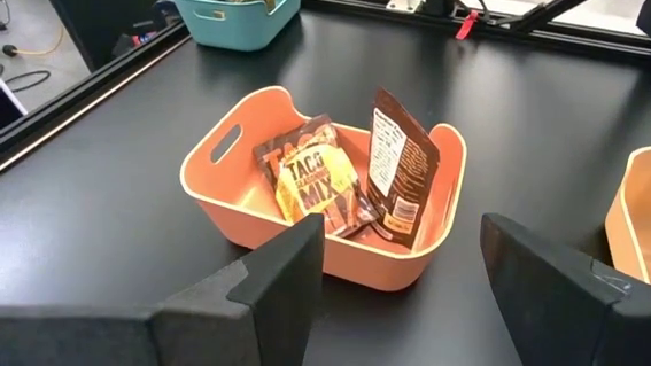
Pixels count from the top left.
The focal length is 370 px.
How far would my fingertips travel in a straight line to get to the pink bin located at (225, 184)?
1) 55.4 cm
2) 119.4 cm
3) 25.7 cm
3
Is the packet located at (404, 152) within 2 cm of the gripper's line of approach?
1) No
2) Yes
1
how much further forward from the gripper tips to the packet located at (404, 152)
1) 27.9 cm
2) 15.8 cm
2
